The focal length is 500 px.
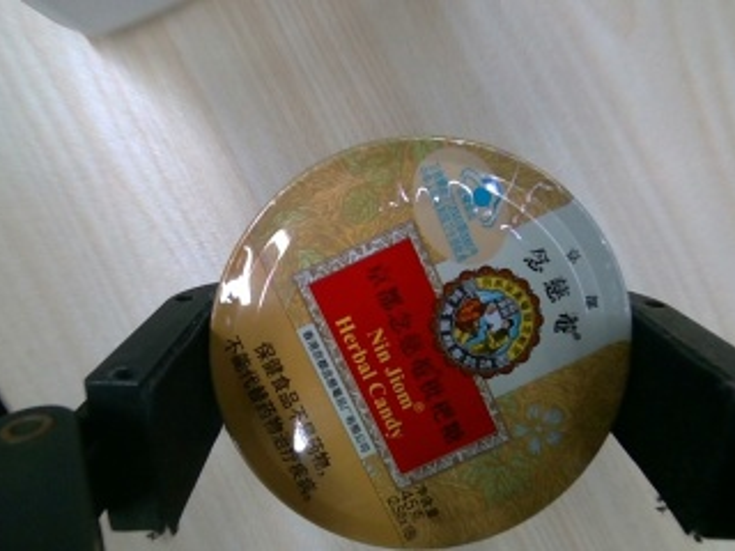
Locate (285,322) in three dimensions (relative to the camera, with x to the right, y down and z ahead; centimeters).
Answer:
(-1.3, 0.8, 8.0)

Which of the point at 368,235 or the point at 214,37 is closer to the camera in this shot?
the point at 368,235

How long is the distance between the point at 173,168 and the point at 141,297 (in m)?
0.044

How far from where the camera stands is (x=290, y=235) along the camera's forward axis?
0.258 ft

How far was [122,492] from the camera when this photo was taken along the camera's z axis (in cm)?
6.8

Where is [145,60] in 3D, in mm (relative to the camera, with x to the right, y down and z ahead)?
(-70, -68, 156)

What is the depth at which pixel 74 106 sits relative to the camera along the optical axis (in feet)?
0.512

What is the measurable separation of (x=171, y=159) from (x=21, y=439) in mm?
117

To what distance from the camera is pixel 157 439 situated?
0.222 ft

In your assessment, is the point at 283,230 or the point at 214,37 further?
the point at 214,37

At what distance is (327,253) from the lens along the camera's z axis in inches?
3.09

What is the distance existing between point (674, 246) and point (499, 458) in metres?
0.131

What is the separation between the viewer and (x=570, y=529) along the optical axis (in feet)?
0.601

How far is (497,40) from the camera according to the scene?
16.2 cm

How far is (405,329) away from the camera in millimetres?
80

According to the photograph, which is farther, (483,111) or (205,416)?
(483,111)

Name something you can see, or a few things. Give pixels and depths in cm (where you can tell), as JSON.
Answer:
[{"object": "tin", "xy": [419, 338], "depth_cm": 8.0}, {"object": "tub", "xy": [95, 12]}]

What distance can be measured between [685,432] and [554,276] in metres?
0.029
